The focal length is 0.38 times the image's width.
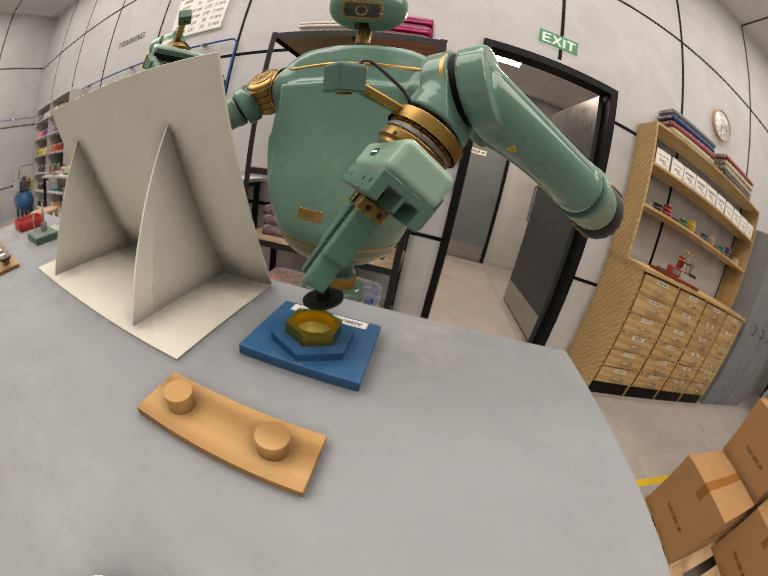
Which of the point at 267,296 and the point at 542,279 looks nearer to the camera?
the point at 267,296

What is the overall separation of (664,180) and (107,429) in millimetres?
2780

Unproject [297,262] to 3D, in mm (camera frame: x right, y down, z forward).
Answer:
(-655, -193, 2161)

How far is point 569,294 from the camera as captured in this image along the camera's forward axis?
1899 millimetres

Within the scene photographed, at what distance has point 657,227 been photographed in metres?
1.565

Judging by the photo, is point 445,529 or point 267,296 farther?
point 267,296

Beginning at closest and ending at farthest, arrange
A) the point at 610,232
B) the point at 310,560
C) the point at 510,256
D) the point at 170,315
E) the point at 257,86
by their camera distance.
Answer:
the point at 310,560 < the point at 170,315 < the point at 610,232 < the point at 257,86 < the point at 510,256

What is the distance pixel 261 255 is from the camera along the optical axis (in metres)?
0.343

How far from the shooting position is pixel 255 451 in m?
0.158

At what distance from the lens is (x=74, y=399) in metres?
0.130

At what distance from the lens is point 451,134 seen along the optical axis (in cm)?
19.4

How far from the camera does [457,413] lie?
0.239m

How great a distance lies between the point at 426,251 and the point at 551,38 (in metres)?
1.831

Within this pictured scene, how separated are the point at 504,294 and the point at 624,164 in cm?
183.9

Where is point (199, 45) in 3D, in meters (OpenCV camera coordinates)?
(-1.562, -2.053, 1.536)

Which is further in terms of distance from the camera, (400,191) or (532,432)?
(532,432)

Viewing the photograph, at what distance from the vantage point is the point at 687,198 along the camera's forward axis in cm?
140.5

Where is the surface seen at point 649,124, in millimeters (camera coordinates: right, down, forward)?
(1818, -1120, 1203)

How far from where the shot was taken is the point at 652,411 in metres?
1.466

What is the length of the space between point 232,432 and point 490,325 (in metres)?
2.451

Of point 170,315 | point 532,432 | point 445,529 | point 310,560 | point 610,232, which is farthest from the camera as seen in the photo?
point 610,232

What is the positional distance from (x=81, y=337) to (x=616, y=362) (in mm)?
2376

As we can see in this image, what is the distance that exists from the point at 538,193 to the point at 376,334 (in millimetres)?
2827
